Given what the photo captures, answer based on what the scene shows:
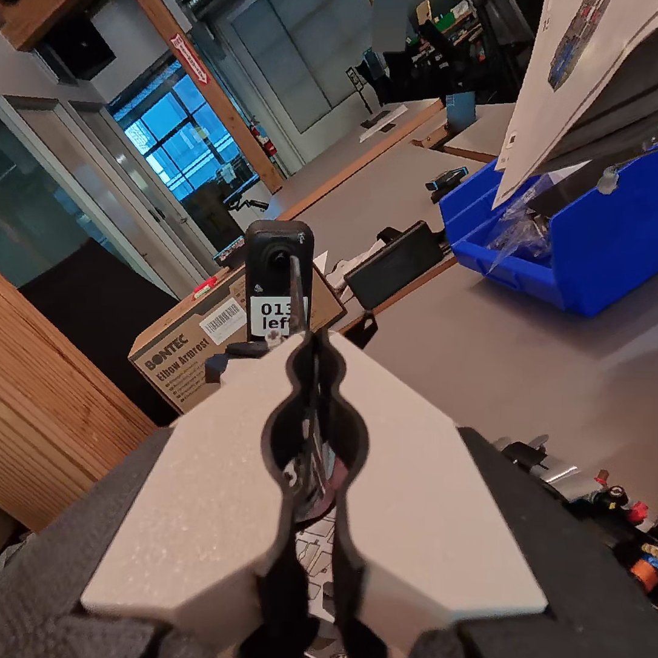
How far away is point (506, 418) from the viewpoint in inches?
14.77

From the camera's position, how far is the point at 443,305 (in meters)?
0.590

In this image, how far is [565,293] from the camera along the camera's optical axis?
0.394m

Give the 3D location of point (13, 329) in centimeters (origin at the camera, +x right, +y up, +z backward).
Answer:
(-43.1, -0.4, -65.8)

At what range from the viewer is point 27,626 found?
5.6cm

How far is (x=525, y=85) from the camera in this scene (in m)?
0.317

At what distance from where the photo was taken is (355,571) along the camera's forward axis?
0.221 ft

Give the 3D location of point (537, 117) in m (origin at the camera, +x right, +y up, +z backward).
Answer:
(0.110, 0.110, -0.275)

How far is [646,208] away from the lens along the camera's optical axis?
1.252 feet

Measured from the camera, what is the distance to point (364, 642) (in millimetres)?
275

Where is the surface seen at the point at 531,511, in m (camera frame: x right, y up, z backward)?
(0.032, -0.029, -0.076)

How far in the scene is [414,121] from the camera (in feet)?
5.707
